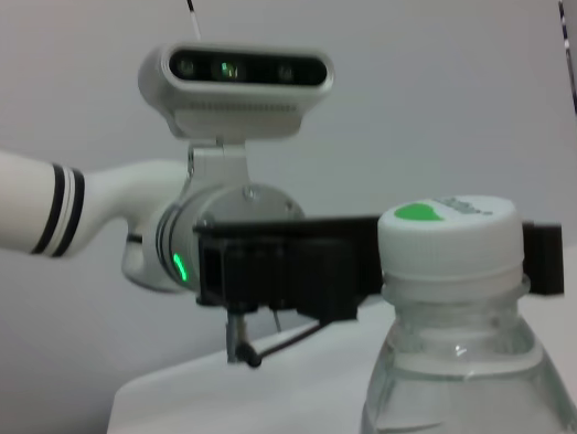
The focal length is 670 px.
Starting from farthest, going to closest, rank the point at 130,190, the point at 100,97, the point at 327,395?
the point at 100,97 > the point at 327,395 > the point at 130,190

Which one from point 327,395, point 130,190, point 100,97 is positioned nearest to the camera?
point 130,190

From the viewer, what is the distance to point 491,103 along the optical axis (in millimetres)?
769

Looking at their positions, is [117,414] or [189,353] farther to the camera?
[189,353]

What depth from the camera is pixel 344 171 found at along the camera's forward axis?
76.8 cm

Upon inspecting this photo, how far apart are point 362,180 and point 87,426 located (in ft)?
1.384

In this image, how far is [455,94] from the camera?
2.502 feet

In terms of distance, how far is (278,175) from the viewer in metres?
0.762

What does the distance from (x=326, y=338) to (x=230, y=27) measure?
1.158 ft

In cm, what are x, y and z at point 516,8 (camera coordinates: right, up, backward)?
(25.7, 23.5, -74.9)

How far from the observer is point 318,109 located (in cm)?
75.0

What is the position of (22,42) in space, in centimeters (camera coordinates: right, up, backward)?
(-27.3, 17.9, -69.9)

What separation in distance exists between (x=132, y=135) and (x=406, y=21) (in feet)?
1.070

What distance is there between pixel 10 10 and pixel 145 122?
0.170 m

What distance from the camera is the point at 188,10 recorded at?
71.6 centimetres

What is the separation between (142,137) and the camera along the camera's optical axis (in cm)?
73.4

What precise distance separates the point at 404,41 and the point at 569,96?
209 mm

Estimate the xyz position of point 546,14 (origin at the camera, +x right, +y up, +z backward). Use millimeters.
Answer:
(292, 229, -754)

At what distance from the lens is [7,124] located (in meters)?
0.711

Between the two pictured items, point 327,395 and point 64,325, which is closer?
point 327,395

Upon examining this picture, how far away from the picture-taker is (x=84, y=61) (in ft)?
2.332

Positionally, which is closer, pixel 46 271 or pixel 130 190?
pixel 130 190

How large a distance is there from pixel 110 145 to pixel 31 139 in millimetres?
80
